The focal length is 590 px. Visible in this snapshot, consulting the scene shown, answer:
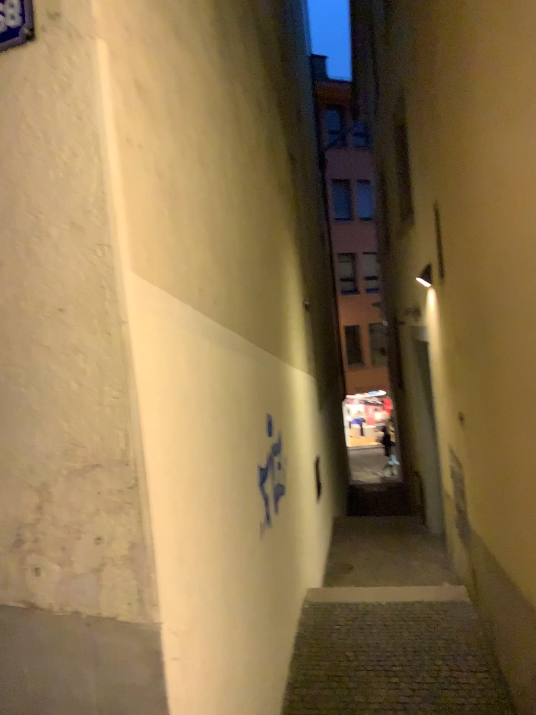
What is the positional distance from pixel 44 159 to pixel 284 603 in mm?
2972

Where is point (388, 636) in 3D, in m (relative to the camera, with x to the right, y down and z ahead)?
(0.88, 2.08, 4.25)

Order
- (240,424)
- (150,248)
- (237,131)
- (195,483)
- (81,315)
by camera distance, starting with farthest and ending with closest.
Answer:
(237,131) → (240,424) → (195,483) → (150,248) → (81,315)

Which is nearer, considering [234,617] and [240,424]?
[234,617]

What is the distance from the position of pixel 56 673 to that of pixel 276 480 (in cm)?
202

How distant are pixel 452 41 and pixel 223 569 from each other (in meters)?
2.99

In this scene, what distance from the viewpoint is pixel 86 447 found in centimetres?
175

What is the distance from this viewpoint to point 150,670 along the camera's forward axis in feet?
5.68

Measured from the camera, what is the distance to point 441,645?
4.08m

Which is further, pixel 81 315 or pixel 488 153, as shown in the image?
pixel 488 153

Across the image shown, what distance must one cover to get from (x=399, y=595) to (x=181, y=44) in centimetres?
440

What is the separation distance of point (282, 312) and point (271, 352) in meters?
0.75

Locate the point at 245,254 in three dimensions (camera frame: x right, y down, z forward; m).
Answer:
(-0.12, -0.56, 3.46)

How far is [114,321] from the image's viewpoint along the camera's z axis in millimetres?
1702

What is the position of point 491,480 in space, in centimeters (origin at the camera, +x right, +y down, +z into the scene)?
(142, 83, 373)

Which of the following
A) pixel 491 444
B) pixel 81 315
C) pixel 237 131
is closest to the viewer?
pixel 81 315

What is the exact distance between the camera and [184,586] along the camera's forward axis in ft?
6.34

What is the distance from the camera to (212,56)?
9.55ft

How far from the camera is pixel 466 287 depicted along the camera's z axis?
3.29 meters

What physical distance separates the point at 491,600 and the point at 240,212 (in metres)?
2.93

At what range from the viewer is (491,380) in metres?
3.46

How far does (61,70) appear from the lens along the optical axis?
5.51 feet

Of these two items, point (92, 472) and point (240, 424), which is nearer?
point (92, 472)
